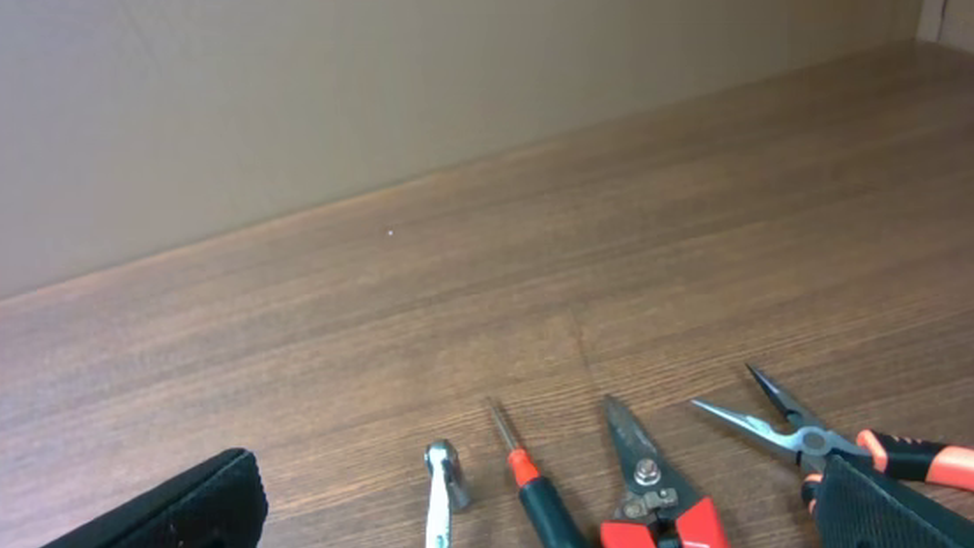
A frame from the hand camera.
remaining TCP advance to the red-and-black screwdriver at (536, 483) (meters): 0.13
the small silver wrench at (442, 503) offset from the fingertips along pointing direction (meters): 0.12
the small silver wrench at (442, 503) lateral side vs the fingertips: left
